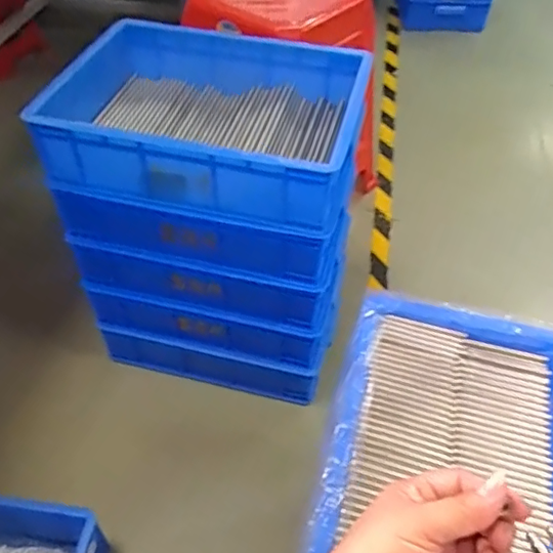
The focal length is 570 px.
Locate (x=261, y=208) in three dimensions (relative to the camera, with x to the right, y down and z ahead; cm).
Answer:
(-1.9, -8.8, 73.4)

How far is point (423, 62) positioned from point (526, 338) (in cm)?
173.9

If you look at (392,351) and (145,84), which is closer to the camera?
(392,351)

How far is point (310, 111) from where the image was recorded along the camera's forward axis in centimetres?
88.7

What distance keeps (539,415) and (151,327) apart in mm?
645

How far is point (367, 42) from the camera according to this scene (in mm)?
1149

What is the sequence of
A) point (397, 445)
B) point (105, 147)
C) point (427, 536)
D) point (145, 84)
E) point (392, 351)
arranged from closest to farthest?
1. point (427, 536)
2. point (397, 445)
3. point (392, 351)
4. point (105, 147)
5. point (145, 84)

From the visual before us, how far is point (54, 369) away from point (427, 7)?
1679mm

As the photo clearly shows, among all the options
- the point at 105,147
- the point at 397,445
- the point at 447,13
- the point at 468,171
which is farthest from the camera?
the point at 468,171

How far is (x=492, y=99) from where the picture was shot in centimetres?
216.5

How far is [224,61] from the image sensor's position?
2.936 ft

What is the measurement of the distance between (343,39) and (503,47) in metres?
1.220

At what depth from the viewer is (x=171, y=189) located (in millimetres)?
752

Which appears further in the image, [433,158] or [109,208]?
[433,158]

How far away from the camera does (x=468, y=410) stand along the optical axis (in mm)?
581

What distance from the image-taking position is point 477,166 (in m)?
2.279

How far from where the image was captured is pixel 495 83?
6.977 ft

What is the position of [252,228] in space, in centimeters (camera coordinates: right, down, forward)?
(-3.2, -6.4, 77.0)

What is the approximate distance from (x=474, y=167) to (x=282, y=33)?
147.8 cm

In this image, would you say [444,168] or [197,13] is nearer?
[197,13]

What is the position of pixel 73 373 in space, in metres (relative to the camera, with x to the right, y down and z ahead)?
(-0.413, 0.197, 1.161)

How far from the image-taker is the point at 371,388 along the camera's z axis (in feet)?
1.870

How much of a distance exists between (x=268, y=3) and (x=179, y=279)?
21.85 inches
